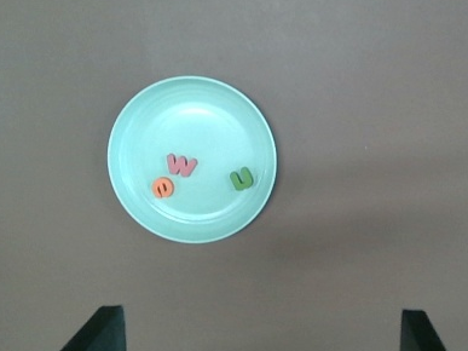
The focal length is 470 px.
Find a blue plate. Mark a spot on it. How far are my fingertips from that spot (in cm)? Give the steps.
Where the fingertips would meet: pixel (267, 318), depth ≈ 16.4 cm
Blue plate: pixel (191, 151), depth ≈ 56.6 cm
Ahead = object depth - fingertip depth = 56.6 - 16.4 = 40.2 cm
Right of the fingertips ≈ -11.8 cm
Down from the fingertips ≈ -5.5 cm
Straight-line distance = sqrt(ahead^2 + right^2 + down^2) = sqrt(40.2^2 + (-11.8)^2 + (-5.5)^2) = 42.3 cm
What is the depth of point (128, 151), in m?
0.561
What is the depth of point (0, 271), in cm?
59.1
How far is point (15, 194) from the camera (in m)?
0.578
